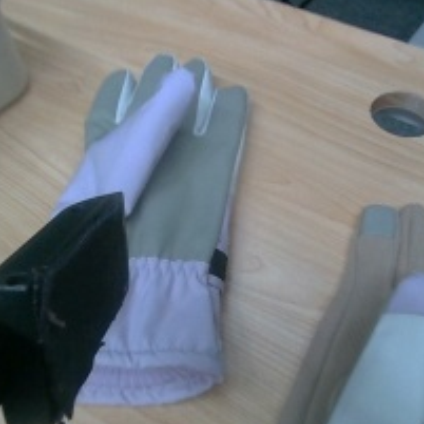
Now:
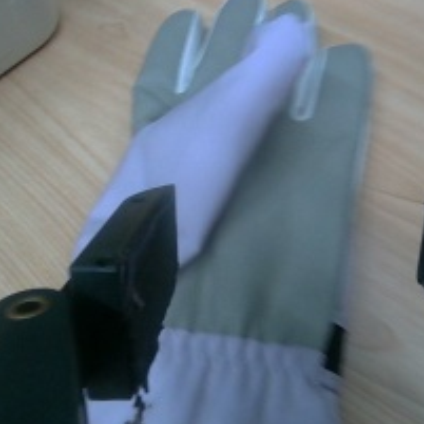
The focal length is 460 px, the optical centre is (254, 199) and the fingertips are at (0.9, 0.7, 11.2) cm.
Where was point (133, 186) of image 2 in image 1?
[86, 180]
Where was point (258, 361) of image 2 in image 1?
[167, 270]
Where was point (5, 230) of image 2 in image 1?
out of view
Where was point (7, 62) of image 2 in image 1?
out of view
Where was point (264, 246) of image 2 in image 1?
[172, 209]
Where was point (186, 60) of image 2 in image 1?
[121, 102]
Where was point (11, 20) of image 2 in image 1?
out of view
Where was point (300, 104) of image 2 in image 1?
[199, 126]
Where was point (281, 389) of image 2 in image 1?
[181, 283]
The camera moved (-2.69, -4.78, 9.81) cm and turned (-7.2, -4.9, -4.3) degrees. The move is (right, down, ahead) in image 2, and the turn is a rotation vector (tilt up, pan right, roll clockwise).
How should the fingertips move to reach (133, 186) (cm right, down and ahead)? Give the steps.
Same point in image 1: (86, 180)
Lens distortion: small
Corrected for the turn = (86, 180) rotated by (7.2, 4.9, 4.3) degrees = (131, 112)
Parallax in y = 112 − 186 = -74 px
Pixels from centre = 112 − 199 = -87 px
Depth = (focal length × move down − pixels from centre × move ahead) / parallax = (460 × (-4.78) − (-87) × 9.81) / (-74) = (-2198.8 − (-853.47)) / (-74) = -1345.33 / (-74) = 18.2 cm
Right of the camera = (x − centre x) × depth / focal length = (133 − 254) × 18.2 / 460 = -4.8 cm
Down from the camera = (y − centre y) × depth / focal length = (186 − 199) × 18.2 / 460 = -0.5 cm
From the fingertips = (right, down, depth) − fingertips = (-4.8, -0.5, 18.2) − (0.9, 0.7, 11.2) = (-5.7, -1.2, 7.0) cm
Would the fingertips close on that exact spot? no
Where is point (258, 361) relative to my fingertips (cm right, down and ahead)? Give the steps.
Same point in image 1: (167, 270)
Lens distortion: small
Corrected for the turn = (167, 270) rotated by (7.2, 4.9, 4.3) degrees = (205, 206)
Parallax in y = 206 − 361 = -155 px
Pixels from centre = 206 − 199 = 7 px
Depth = (focal length × move down − pixels from centre × move ahead) / parallax = (460 × (-4.78) − 7 × 9.81) / (-155) = (-2198.8 − 68.67) / (-155) = -2267.47 / (-155) = 14.6 cm
Right of the camera = (x − centre x) × depth / focal length = (258 − 254) × 14.6 / 460 = 0.1 cm
Down from the camera = (y − centre y) × depth / focal length = (361 − 199) × 14.6 / 460 = 5.1 cm
From the fingertips = (right, down, depth) − fingertips = (0.1, 5.1, 14.6) − (0.9, 0.7, 11.2) = (-0.8, 4.4, 3.4) cm
Would the fingertips close on that exact spot? no
